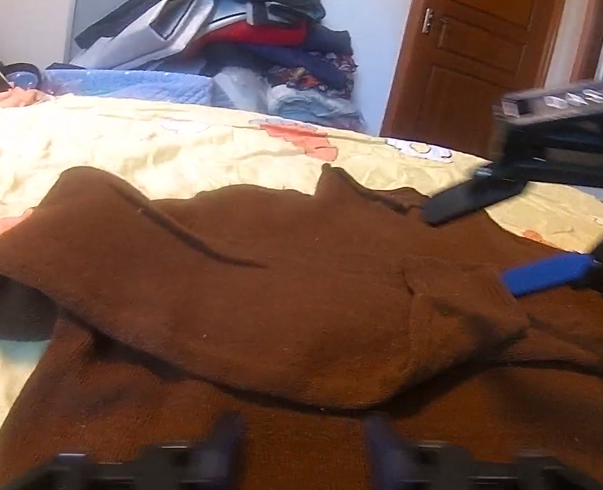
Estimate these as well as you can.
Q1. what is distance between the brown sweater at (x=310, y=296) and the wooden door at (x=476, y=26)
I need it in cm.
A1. 260.6 cm

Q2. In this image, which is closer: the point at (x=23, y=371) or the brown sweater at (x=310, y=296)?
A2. the point at (x=23, y=371)

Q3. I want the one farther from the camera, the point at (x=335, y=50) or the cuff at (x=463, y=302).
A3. the point at (x=335, y=50)

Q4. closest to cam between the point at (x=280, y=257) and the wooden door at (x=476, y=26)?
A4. the point at (x=280, y=257)

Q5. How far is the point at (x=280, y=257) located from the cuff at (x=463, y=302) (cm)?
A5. 10.3 cm

